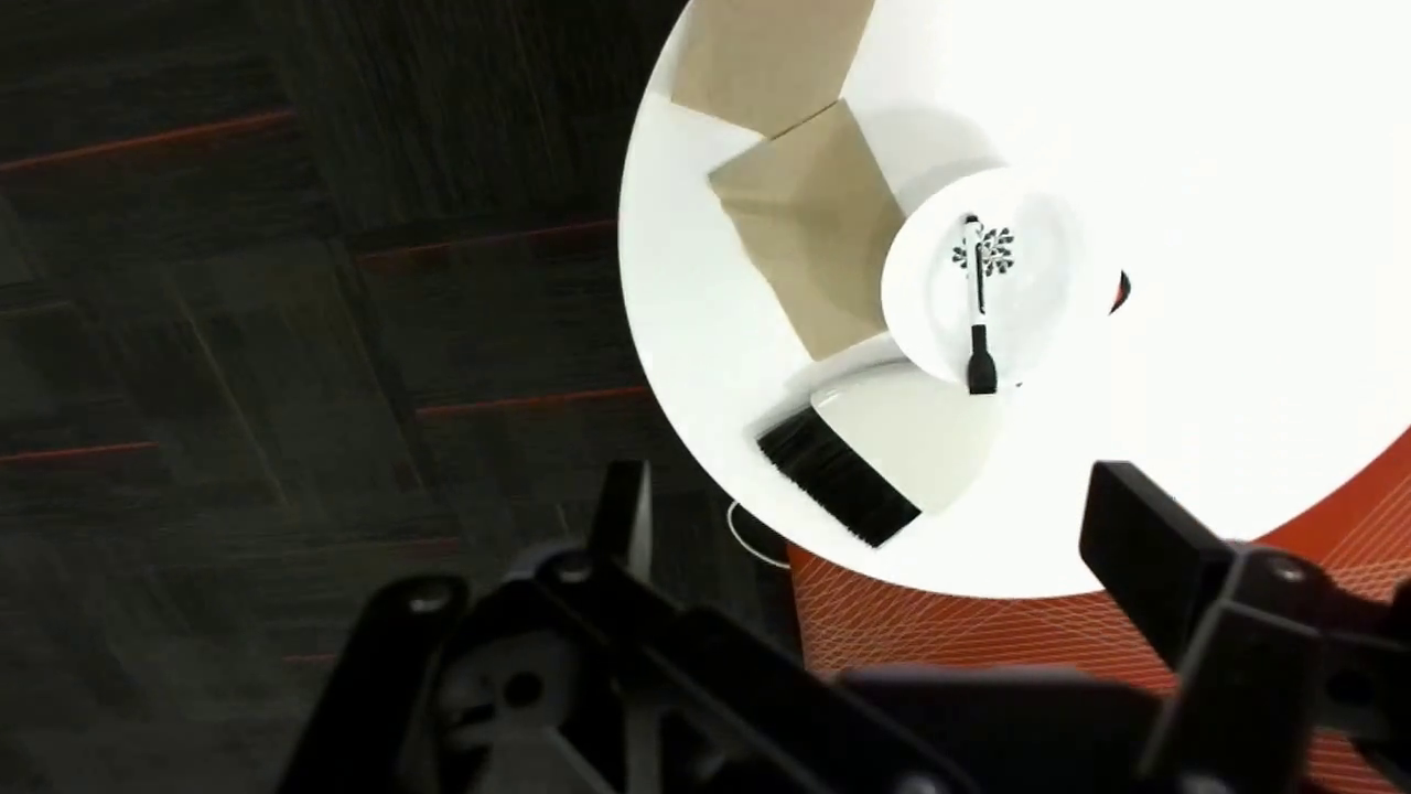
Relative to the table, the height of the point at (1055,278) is 1 inch.
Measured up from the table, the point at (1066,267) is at 1 inch.
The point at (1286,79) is 0 inches above the table.
